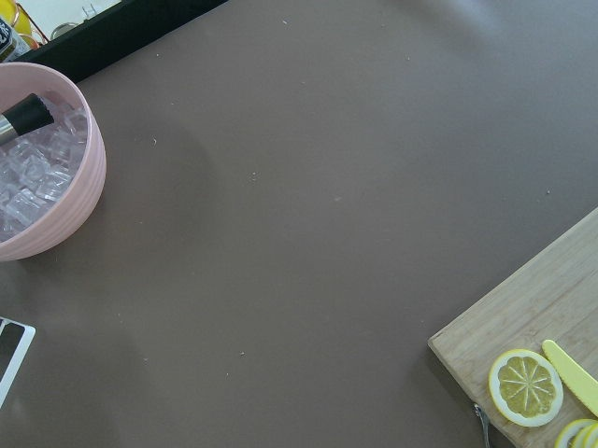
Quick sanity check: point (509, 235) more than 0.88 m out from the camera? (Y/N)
N
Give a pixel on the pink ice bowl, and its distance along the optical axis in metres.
(38, 178), 0.39 m
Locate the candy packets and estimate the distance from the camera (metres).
Candy packets not found
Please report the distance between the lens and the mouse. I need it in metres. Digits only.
Not in the image
